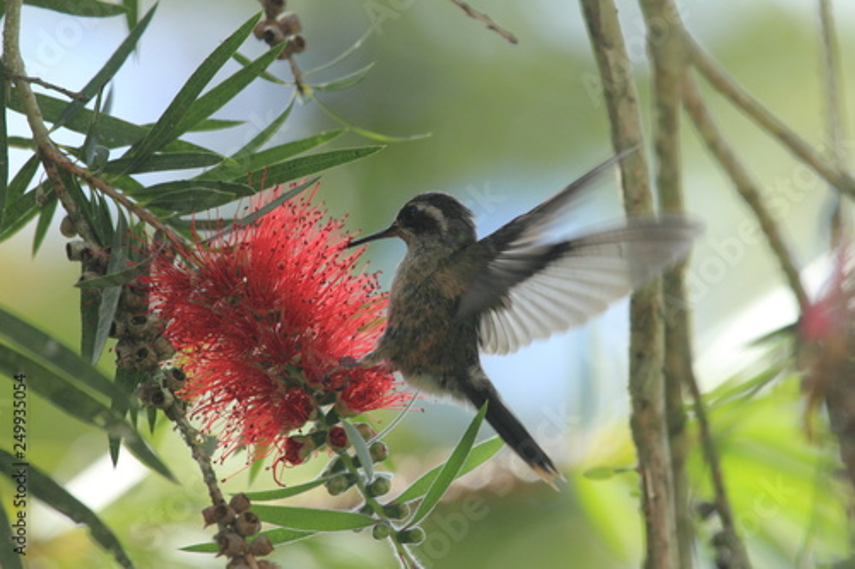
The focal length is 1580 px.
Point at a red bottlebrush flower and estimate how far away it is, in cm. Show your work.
Location: (271, 328)
Endpoints: (257, 222), (294, 462)
Size in the image = √((294 - 257)² + (462 - 222)²) = 243 px
True size ≈ 6.3 cm
Depth = focal length · true size / size in the image = 1580 · 6.3 / 243 = 41.0 cm
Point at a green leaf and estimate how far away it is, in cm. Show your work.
Location: (187, 98)
Endpoints: (130, 168), (253, 16)
Size in the image = √((253 - 130)² + (168 - 16)²) = 196 px
True size ≈ 4.6 cm
Depth = focal length · true size / size in the image = 1580 · 4.6 / 196 = 37.1 cm
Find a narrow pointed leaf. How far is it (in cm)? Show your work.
Location: (112, 125)
Endpoints: (9, 106), (241, 123)
Size in the image = √((241 - 9)² + (123 - 106)²) = 233 px
True size ≈ 5.7 cm
Depth = focal length · true size / size in the image = 1580 · 5.7 / 233 = 38.7 cm
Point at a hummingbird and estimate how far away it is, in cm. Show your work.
Location: (507, 291)
Endpoints: (356, 363), (681, 216)
Size in the image = √((681 - 356)² + (363 - 216)²) = 357 px
True size ≈ 10.4 cm
Depth = focal length · true size / size in the image = 1580 · 10.4 / 357 = 46.0 cm
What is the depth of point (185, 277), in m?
0.392
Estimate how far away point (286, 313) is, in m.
0.412
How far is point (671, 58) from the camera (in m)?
0.475
